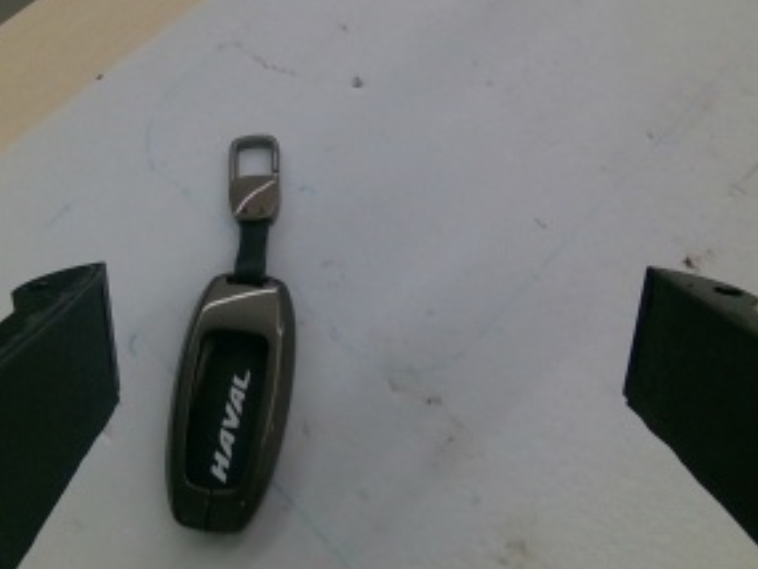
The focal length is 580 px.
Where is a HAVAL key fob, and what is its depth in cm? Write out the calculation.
Position in the image: (238, 354)
Opposite edges: (205, 530), (278, 162)
Size in the image = √((278 - 205)² + (530 - 162)²) = 375 px
Physical size ≈ 14.1 cm
Depth = focal length · physical size / size in the image = 580 · 14.1 / 375 = 21.8 cm
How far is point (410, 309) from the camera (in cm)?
21.9
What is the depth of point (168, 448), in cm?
19.2
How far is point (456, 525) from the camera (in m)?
0.190
